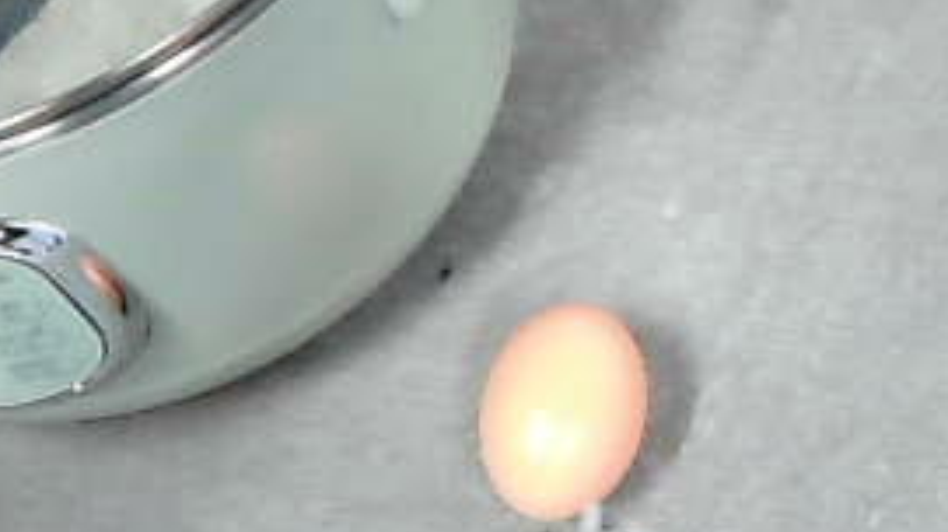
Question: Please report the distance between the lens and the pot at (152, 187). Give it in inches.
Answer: 14 in

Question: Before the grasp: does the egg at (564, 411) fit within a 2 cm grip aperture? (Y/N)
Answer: N

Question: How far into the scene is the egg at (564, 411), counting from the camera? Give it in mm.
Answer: 395 mm

